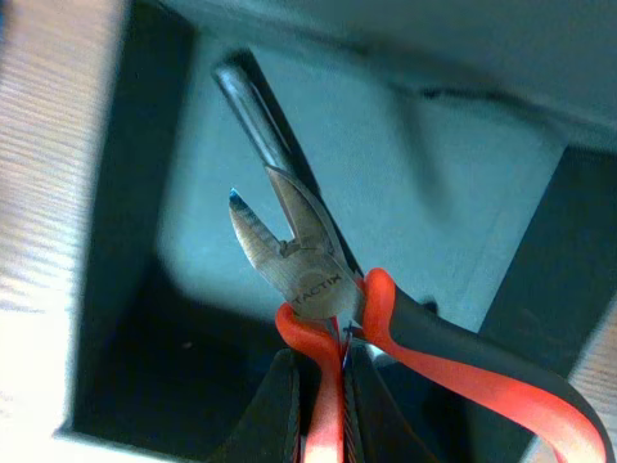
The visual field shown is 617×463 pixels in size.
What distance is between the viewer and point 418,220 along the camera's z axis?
8.90 inches

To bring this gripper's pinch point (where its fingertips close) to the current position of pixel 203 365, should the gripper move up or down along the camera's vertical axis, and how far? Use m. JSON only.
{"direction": "down", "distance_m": 0.044}

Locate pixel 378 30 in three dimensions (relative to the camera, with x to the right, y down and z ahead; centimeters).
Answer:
(2.2, -6.4, 13.2)

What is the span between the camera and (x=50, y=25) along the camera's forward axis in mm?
204

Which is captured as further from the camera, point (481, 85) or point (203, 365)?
point (203, 365)

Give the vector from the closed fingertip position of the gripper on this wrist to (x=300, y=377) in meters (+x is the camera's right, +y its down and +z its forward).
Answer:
(-0.004, -0.005, -0.012)

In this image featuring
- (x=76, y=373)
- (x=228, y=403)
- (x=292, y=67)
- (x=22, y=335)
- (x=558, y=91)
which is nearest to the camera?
(x=558, y=91)

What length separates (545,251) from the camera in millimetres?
202

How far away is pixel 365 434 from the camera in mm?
59

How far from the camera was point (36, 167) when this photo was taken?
0.23m

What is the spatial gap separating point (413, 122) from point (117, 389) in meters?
0.20

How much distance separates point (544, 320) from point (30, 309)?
0.28m

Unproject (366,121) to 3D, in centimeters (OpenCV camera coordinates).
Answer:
(3.0, -5.6, 21.1)

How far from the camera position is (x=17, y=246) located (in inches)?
9.38

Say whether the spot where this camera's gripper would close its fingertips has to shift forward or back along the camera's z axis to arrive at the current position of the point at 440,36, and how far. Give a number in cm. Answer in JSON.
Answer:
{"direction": "forward", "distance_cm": 3.8}

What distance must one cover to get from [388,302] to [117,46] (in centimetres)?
11.8

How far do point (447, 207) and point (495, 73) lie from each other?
10.0 centimetres

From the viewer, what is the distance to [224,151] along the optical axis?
0.715 ft

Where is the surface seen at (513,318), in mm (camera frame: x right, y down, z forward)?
(106, 45, 213)

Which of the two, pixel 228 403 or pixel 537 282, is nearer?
pixel 537 282

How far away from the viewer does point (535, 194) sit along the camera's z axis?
8.63 inches

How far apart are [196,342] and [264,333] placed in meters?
0.04

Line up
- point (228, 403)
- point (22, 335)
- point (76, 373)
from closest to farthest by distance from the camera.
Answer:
1. point (76, 373)
2. point (228, 403)
3. point (22, 335)

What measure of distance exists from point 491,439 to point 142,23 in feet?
0.77

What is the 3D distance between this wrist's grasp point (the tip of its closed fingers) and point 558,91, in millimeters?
119

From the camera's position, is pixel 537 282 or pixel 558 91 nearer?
pixel 558 91

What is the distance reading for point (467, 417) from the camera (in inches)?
9.05
